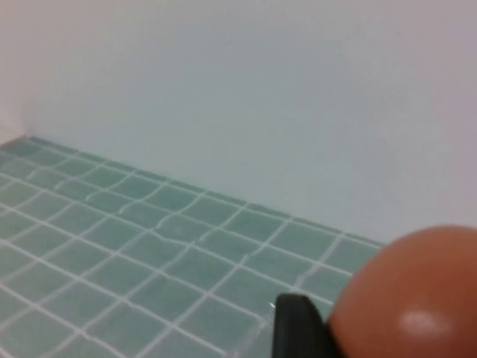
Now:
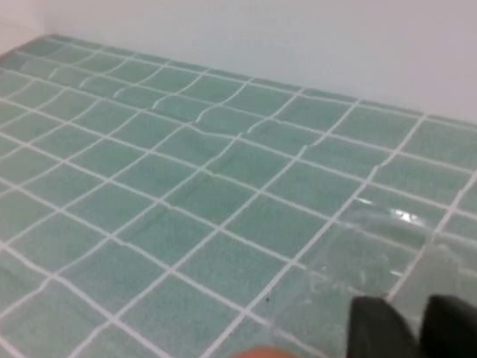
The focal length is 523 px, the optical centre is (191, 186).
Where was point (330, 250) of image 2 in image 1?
[262, 347]
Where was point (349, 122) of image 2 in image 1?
[283, 235]
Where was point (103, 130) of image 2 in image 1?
[75, 231]
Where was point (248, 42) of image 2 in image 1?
[203, 160]
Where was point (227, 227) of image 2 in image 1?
[179, 325]
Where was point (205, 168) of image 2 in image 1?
[163, 270]
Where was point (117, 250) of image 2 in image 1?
[85, 344]
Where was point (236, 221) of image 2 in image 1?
[187, 319]
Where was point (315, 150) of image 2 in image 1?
[254, 259]
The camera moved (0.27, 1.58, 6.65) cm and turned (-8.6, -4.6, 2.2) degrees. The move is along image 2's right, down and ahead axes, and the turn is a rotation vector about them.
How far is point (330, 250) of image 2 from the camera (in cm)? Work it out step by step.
Match in image 1: (262, 347)
Lens distortion: small
Corrected for the turn = (262, 347) rotated by (8.6, 4.6, -2.2) degrees = (307, 262)
Shift in x = 307 − 330 = -23 px
Pixels from centre = 307 − 191 = 116 px
Depth = (focal length × move right − pixels from centre × move ahead) / shift = (523 × 0.27 − 116 × 6.65) / (-23) = (141.21 − 771.4) / (-23) = -630.19 / (-23) = 27.4 cm
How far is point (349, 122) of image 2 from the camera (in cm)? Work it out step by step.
Match in image 1: (283, 235)
Lens distortion: small
Corrected for the turn = (283, 235) rotated by (8.6, 4.6, -2.2) degrees = (327, 152)
Shift in y = 152 − 122 = 30 px
Pixels from centre = 152 − 186 = -34 px
Depth = (focal length × move down − pixels from centre × move ahead) / shift = (523 × 1.58 − (-34) × 6.65) / 30 = (826.34 − (-226.1)) / 30 = 1052.44 / 30 = 35.1 cm
